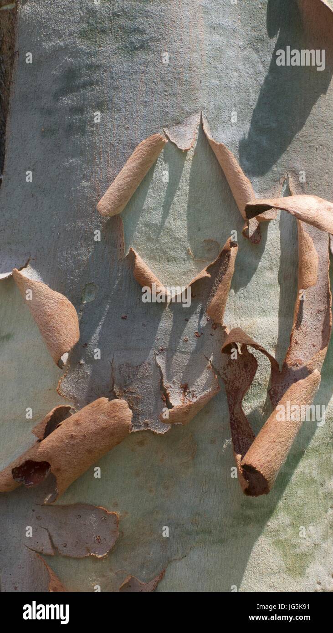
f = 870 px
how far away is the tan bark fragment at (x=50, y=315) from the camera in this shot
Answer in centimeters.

Around 57.0 centimeters.

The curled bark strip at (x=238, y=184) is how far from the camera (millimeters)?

Estimated at 578 millimeters.

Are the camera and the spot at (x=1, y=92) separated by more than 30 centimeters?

yes

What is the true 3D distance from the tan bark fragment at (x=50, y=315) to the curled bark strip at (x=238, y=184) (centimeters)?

Approximately 15.2 centimeters.

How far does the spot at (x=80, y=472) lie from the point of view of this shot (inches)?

Depth: 22.0 inches.

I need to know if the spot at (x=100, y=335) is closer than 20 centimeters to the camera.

no

